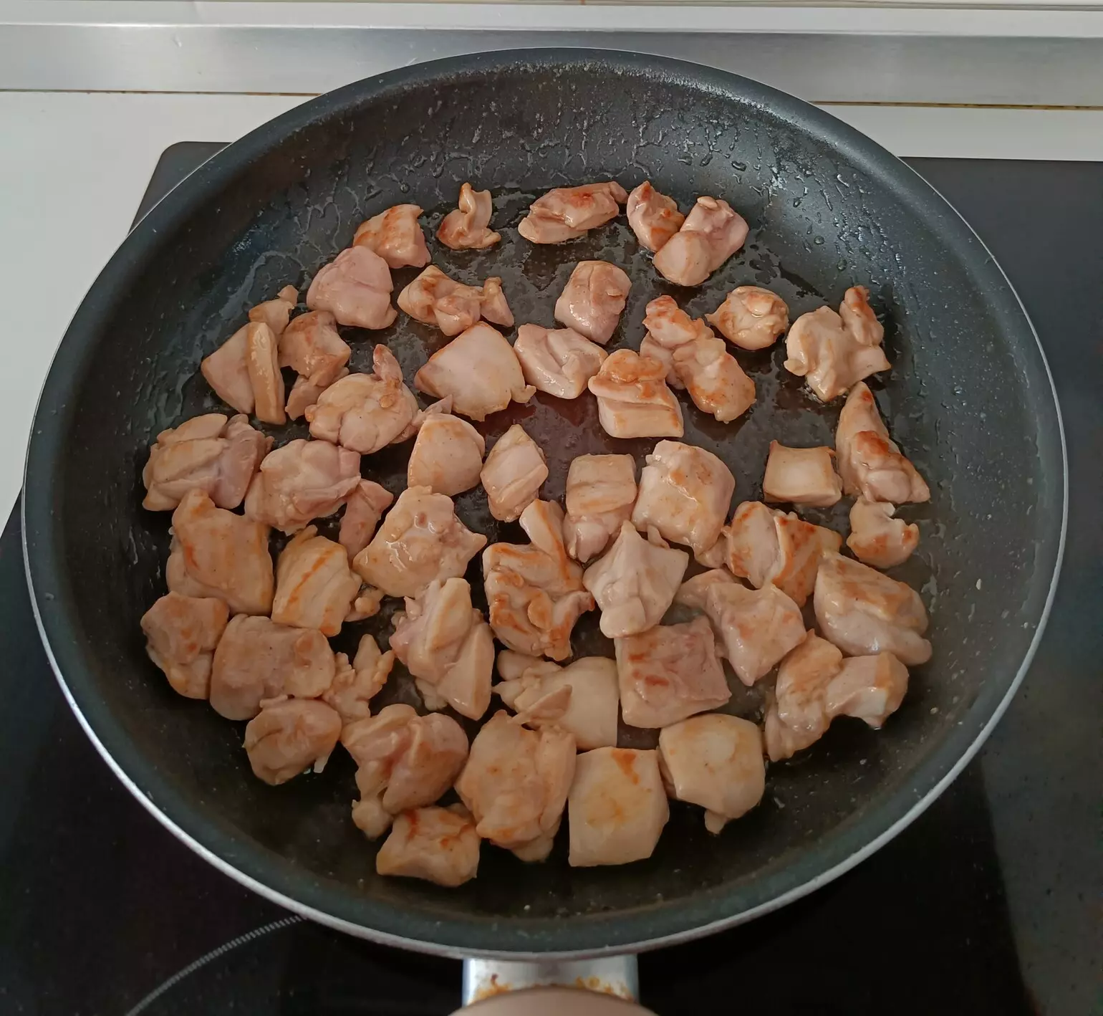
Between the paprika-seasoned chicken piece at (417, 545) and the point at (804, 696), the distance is 11.3 cm.
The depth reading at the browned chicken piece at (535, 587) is 36.7 cm.
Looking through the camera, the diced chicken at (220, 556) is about 36.3 cm away.
